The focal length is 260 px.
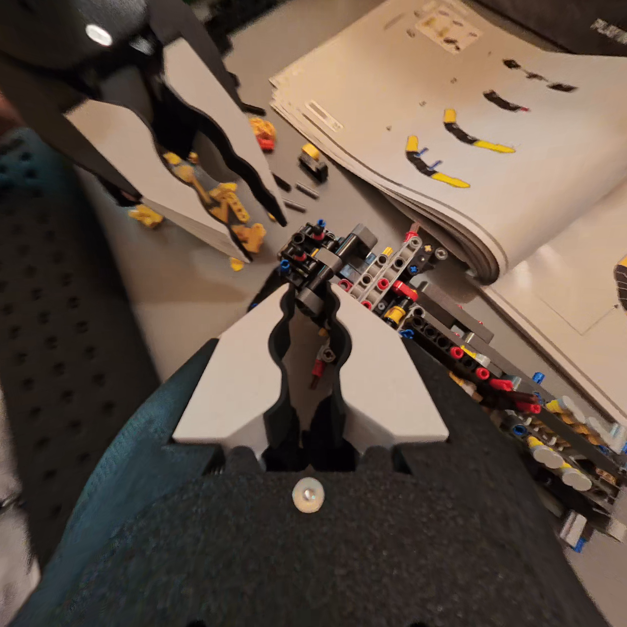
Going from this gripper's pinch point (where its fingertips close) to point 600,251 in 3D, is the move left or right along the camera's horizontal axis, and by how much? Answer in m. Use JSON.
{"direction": "right", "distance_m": 0.205}

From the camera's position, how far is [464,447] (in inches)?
2.40

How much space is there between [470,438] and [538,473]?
0.133 m

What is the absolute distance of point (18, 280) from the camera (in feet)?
0.658

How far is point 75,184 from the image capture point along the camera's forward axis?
231mm

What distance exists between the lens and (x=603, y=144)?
0.566ft

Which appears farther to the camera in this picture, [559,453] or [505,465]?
[559,453]

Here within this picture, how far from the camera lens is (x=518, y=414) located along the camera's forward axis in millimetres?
140

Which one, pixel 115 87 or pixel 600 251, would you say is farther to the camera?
pixel 600 251

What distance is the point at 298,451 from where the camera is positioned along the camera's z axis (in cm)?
17.7

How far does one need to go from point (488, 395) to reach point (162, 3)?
0.257 meters

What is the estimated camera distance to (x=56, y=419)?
17.4 cm

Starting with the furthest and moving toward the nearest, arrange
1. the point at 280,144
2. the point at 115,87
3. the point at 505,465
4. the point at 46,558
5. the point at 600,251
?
the point at 280,144
the point at 600,251
the point at 46,558
the point at 115,87
the point at 505,465

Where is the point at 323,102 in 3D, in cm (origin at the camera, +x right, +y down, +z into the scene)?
(0.9, -19.4, 24.2)

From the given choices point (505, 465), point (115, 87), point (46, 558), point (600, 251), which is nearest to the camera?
point (505, 465)

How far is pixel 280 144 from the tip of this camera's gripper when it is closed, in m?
0.164

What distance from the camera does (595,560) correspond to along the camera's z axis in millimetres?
150

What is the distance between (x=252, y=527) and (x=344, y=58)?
35.1 centimetres

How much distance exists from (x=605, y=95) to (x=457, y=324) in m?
0.198

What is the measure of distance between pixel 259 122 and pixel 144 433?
26.3 centimetres

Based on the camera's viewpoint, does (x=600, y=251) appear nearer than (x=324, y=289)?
No

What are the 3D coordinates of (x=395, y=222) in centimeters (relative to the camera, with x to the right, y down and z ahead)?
(6.6, -7.3, 21.1)

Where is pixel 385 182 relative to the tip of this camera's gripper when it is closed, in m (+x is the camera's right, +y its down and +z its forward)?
(0.057, -0.086, 0.051)

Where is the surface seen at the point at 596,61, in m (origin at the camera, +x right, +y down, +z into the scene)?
(0.216, -0.192, 0.200)

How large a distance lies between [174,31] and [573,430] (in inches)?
11.18

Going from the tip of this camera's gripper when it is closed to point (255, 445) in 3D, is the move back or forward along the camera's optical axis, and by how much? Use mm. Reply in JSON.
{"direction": "back", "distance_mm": 83}

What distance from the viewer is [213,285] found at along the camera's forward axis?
0.211 m
